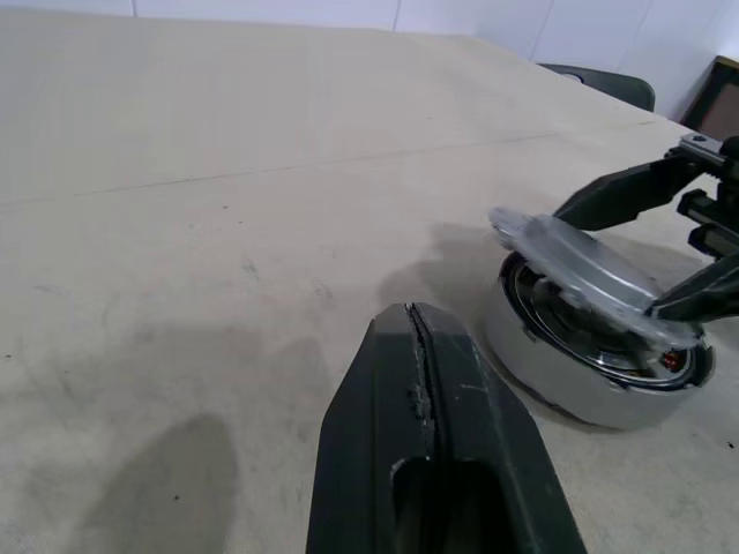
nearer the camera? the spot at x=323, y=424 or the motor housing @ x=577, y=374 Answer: spot at x=323, y=424
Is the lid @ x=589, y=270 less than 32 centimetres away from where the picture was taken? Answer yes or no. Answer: Yes.
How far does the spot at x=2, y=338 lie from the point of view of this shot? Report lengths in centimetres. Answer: 15.7
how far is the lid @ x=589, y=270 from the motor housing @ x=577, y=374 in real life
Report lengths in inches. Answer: 1.5
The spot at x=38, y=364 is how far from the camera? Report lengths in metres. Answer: 0.152
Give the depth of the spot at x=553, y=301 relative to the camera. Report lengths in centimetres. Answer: 18.1
